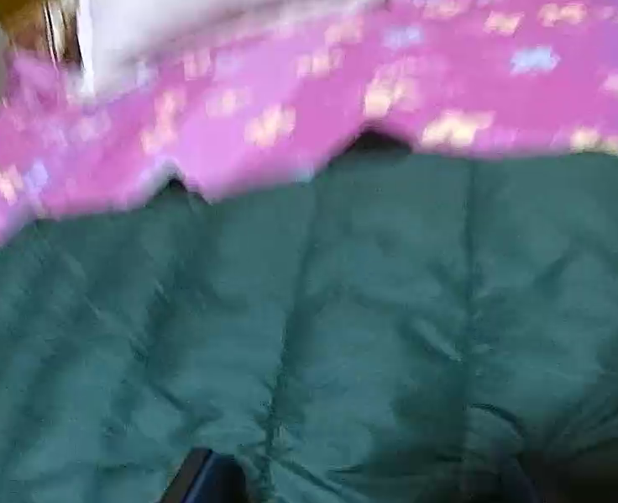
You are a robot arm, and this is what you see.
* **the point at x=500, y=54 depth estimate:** 37 centimetres.
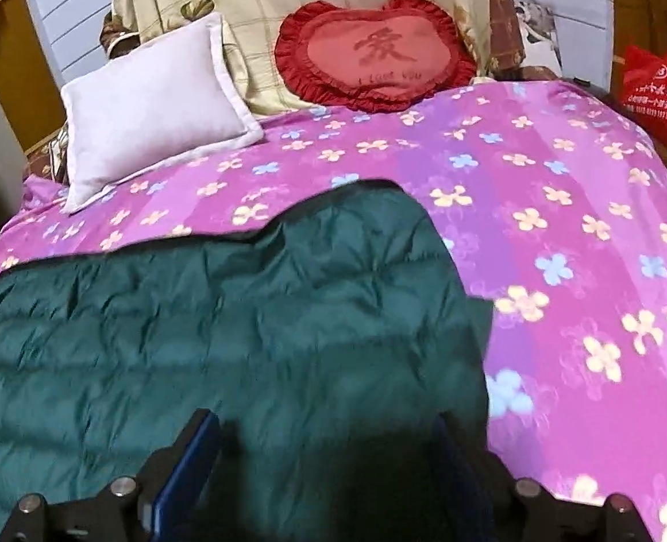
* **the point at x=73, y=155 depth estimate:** 59 centimetres.
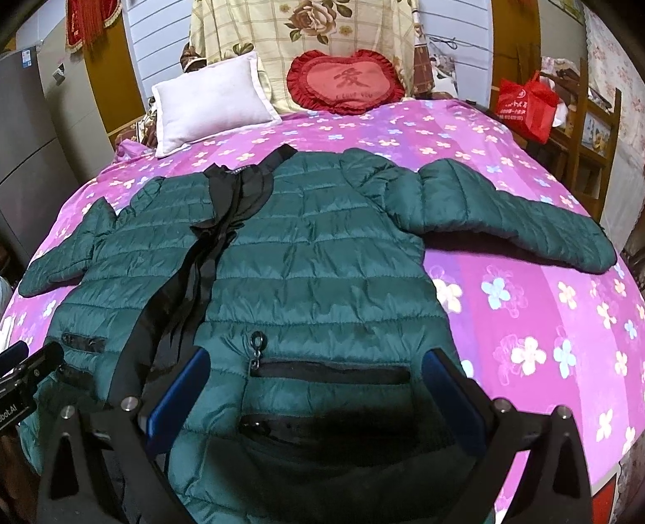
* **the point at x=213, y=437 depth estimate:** 12 centimetres.
